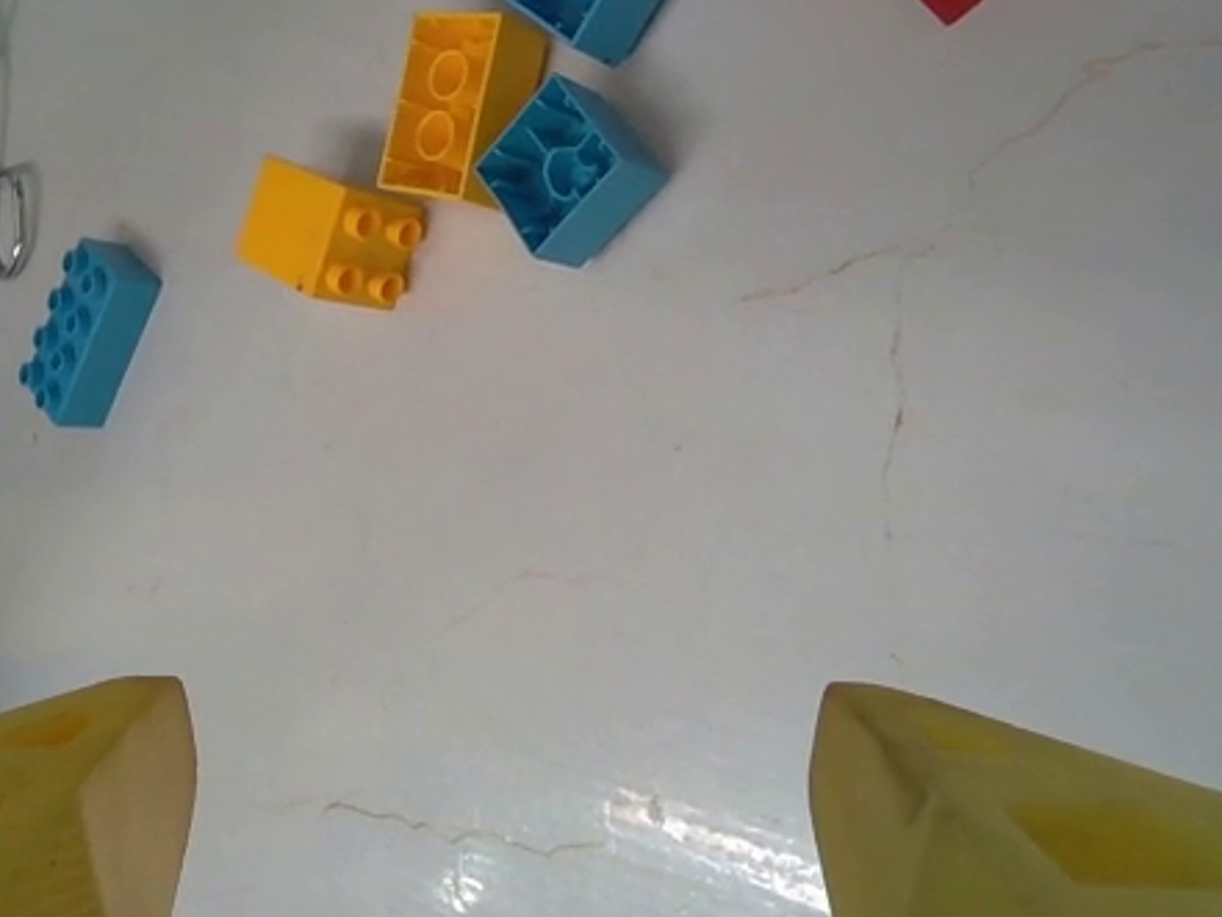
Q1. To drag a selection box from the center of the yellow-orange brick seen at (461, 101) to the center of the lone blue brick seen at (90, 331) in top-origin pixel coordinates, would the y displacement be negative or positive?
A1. positive

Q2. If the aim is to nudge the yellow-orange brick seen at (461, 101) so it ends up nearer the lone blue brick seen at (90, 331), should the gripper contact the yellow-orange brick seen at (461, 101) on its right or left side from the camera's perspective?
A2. right

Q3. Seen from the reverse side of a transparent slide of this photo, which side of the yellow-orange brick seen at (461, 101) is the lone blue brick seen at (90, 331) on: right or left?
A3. right

